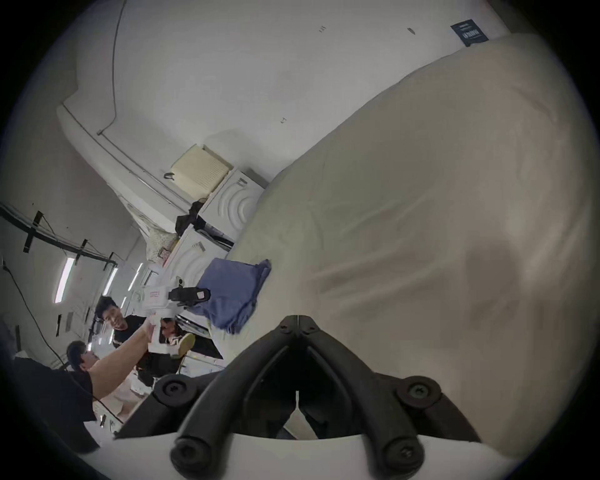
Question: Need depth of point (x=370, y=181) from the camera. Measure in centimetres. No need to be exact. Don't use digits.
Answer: Twenty-seven centimetres.

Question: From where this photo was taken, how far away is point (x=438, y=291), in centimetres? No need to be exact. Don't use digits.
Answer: Eleven centimetres.

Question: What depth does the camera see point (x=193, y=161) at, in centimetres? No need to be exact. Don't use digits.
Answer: One hundred thirty-one centimetres.

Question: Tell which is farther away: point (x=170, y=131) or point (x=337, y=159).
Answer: Point (x=170, y=131).

